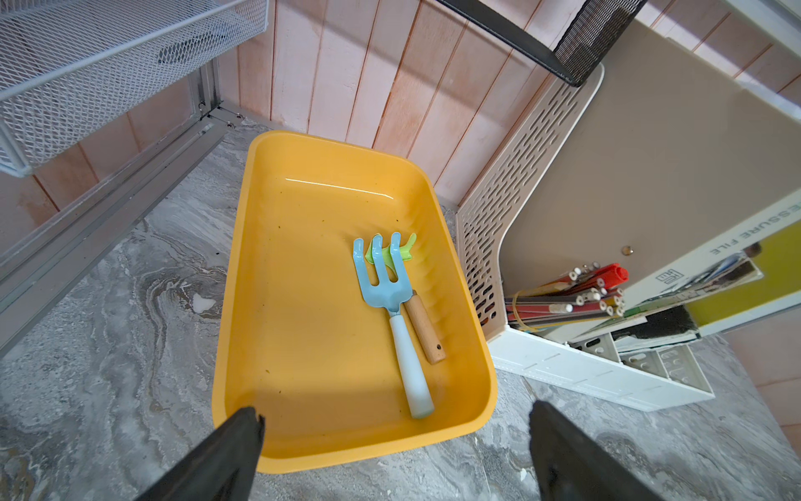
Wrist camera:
direction to move the wooden handle to reach the yellow storage box at x=303, y=303, left or right: left
To get the light blue hand rake at x=393, y=287 to the position of the yellow storage box at x=303, y=303, move it in camera terms 4 in left, 1 in down and 1 in back.
